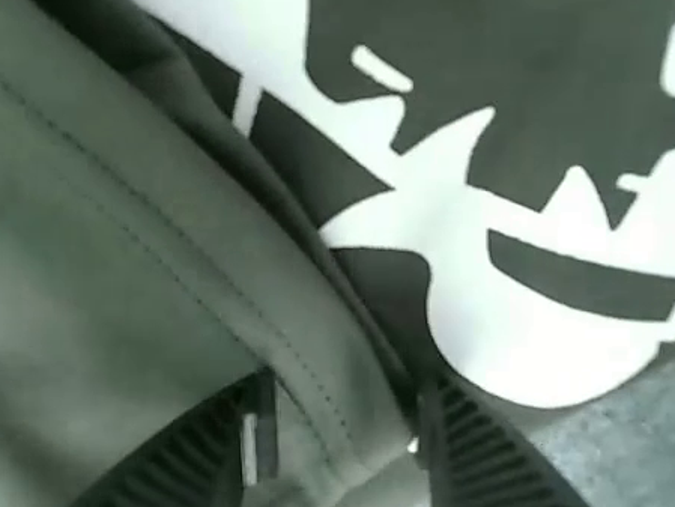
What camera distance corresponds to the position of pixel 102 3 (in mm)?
109

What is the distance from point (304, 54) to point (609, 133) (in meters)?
0.05

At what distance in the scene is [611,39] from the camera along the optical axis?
113 mm

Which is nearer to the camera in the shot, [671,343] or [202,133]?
[202,133]

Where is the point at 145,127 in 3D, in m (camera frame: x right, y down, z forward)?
(-0.032, -0.021, 0.113)

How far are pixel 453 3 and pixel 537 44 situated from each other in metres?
0.01

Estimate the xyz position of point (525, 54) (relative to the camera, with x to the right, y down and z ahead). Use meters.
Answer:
(0.031, -0.033, 0.114)

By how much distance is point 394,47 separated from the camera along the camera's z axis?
113mm

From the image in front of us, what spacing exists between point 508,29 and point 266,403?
0.07 metres

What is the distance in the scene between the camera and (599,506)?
16.6 cm

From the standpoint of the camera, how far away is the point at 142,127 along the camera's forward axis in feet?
0.37

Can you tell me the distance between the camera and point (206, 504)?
0.10 m

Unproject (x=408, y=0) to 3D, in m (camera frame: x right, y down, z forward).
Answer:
(0.011, -0.041, 0.111)

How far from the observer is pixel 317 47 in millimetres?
113

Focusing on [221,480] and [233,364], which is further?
[233,364]

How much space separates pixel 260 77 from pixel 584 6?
0.175 feet

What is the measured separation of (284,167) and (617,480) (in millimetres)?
112

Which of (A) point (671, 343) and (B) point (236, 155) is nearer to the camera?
(B) point (236, 155)

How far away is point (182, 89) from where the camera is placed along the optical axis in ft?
0.37

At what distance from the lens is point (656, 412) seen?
6.18 inches

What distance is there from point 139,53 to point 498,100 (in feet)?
0.20
